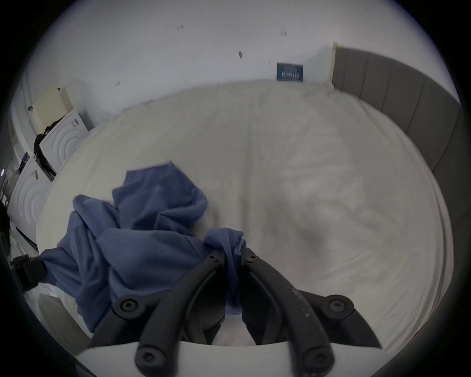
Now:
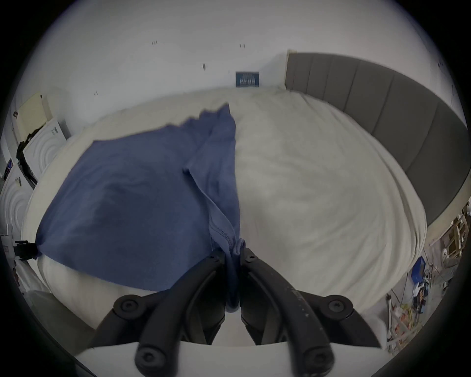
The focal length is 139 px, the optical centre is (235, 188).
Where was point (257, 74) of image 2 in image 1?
[300, 67]
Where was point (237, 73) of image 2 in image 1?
[278, 64]
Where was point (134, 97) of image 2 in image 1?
[161, 88]
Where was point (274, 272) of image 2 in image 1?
on the gripper
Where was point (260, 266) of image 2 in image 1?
on the gripper
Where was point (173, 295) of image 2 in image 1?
on the gripper
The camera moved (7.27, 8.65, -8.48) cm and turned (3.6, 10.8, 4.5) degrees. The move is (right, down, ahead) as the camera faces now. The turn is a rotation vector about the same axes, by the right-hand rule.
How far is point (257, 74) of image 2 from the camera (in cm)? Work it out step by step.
In image 1: (300, 67)
Lens distortion: too large to triangulate
Depth ~ 79.3 cm
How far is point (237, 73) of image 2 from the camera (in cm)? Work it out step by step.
In image 1: (278, 64)
Lens distortion: too large to triangulate
Depth ~ 78.1 cm
